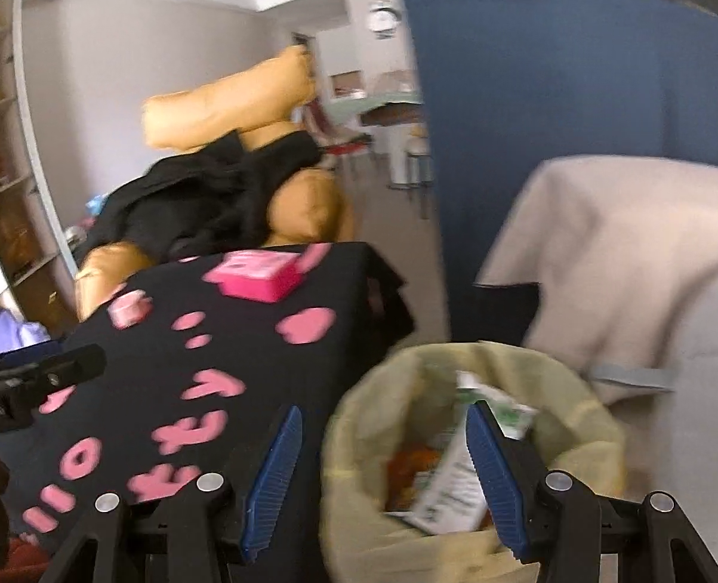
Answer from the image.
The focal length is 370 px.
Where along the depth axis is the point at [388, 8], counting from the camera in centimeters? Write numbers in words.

Three hundred thirty-eight centimetres.

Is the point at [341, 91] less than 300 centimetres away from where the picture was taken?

No.

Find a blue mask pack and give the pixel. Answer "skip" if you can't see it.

skip

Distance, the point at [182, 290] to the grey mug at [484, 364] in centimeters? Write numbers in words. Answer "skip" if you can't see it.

skip

